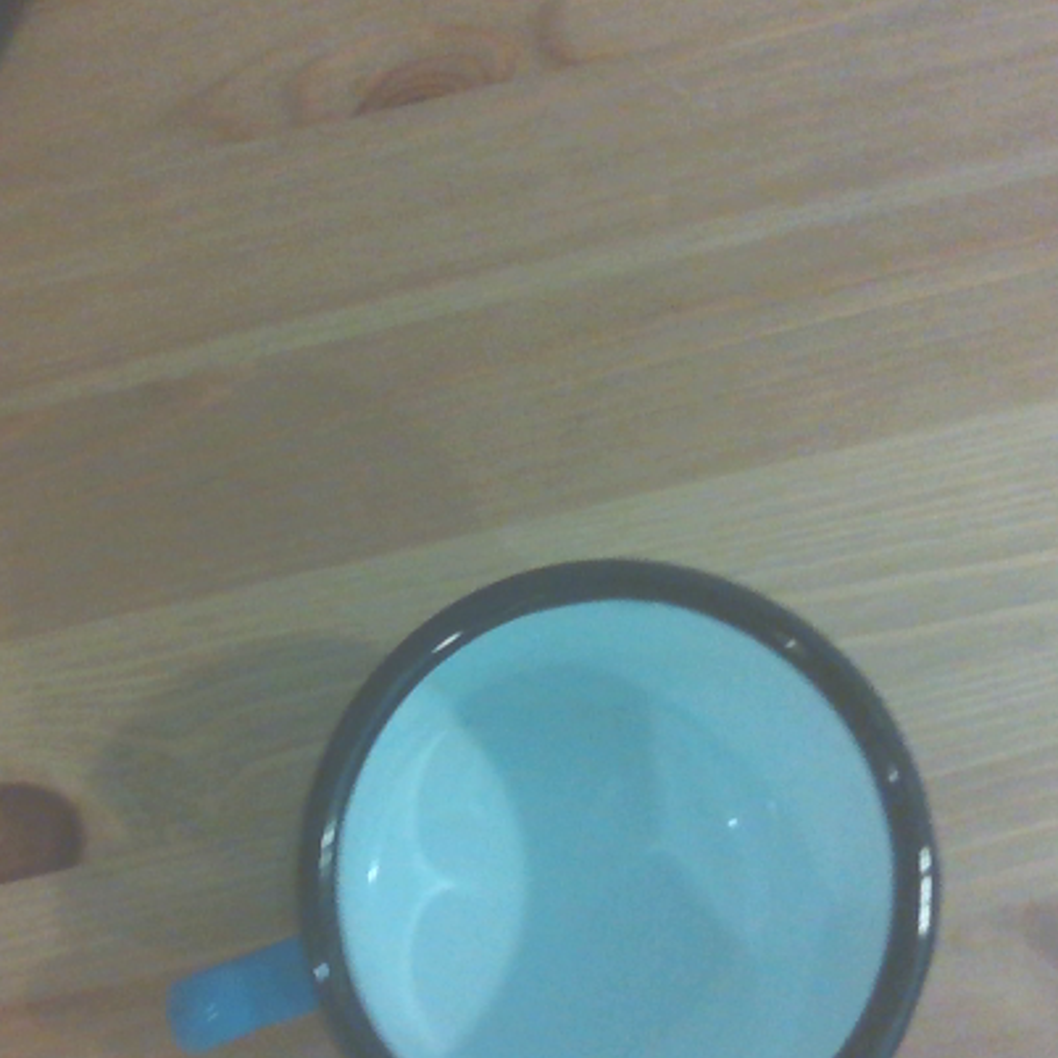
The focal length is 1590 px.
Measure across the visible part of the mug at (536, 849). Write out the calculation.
True size: about 8.9 cm
Edge pixels: (325, 756), (908, 1013)
Size in pixels = sqrt((908 - 325)^2 + (1013 - 756)^2) = 637 px
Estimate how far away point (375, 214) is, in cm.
33.1
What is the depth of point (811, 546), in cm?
31.5
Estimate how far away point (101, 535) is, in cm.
32.1
